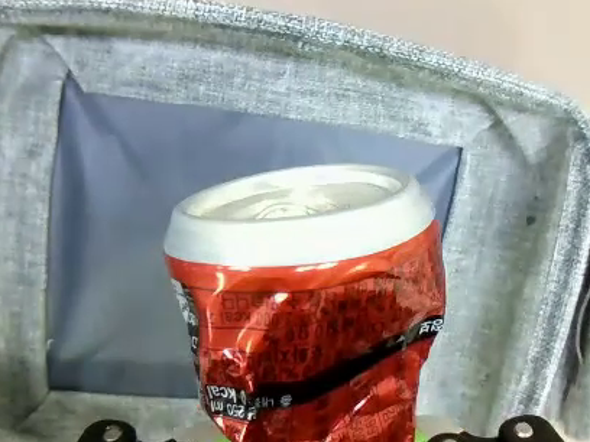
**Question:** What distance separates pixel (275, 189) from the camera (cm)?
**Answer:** 12.0 cm

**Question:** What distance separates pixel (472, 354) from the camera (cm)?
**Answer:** 27.9 cm

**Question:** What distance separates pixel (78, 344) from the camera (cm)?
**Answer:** 25.2 cm

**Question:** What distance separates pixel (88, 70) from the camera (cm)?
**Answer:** 21.9 cm

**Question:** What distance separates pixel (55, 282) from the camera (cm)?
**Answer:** 24.3 cm

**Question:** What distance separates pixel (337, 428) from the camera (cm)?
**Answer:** 10.4 cm

